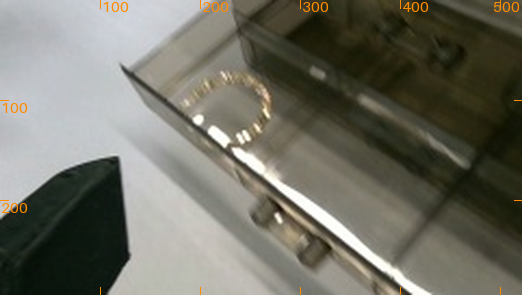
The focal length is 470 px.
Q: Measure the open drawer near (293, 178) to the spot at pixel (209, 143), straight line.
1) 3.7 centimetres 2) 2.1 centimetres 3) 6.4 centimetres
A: 3
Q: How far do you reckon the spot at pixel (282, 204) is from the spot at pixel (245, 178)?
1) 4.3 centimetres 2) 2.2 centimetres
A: 2
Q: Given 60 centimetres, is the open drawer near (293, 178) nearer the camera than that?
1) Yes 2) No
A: 1
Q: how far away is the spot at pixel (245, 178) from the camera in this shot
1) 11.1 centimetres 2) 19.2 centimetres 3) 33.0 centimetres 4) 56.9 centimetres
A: 2
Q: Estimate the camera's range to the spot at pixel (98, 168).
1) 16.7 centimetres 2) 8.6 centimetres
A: 2
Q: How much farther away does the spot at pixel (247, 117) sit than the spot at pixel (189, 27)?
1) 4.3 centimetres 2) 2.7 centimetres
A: 1
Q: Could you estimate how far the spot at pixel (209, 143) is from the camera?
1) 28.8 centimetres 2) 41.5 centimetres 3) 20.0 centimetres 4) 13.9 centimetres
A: 3
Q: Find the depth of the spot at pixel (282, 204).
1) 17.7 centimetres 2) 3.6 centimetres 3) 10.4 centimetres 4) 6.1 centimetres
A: 1
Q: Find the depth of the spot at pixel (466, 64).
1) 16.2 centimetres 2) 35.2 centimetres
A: 1
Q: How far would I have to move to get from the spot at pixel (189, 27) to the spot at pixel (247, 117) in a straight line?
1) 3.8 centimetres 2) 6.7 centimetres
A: 2
